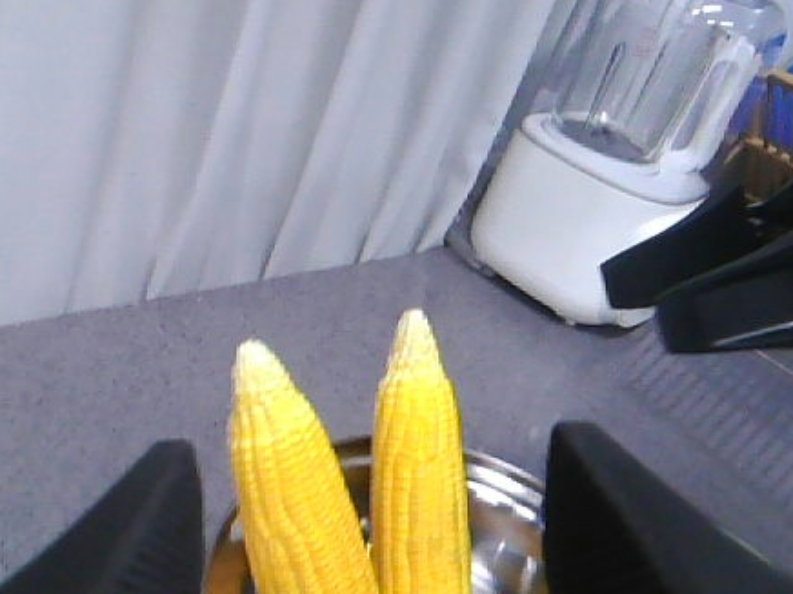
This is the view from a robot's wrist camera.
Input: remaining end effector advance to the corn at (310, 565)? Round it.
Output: Roughly 19 cm.
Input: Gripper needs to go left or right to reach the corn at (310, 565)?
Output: That's left.
